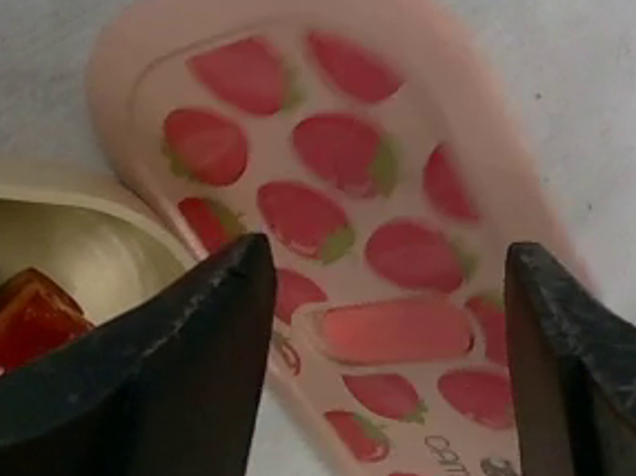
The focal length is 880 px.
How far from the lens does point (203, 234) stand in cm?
21.5

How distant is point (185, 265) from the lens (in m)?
0.189

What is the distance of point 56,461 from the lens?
0.069m

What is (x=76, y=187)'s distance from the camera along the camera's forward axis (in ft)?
0.612

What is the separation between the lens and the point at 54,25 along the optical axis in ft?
0.675

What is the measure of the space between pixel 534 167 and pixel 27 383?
0.201m

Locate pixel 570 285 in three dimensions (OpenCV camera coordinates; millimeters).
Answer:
(34, 6, 116)

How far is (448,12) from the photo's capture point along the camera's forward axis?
0.783 feet

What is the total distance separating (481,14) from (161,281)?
115 mm

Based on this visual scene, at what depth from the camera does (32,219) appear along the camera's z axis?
8.43 inches

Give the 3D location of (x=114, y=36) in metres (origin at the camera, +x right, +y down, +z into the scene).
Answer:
(-0.048, -0.048, 0.210)

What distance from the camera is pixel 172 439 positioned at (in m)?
0.098

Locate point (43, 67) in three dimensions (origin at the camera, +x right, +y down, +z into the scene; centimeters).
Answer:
(-6.3, -4.0, 20.8)

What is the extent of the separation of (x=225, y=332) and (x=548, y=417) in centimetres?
4.5

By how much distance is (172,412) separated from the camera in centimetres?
9.8

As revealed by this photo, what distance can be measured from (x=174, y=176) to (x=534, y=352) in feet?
0.390
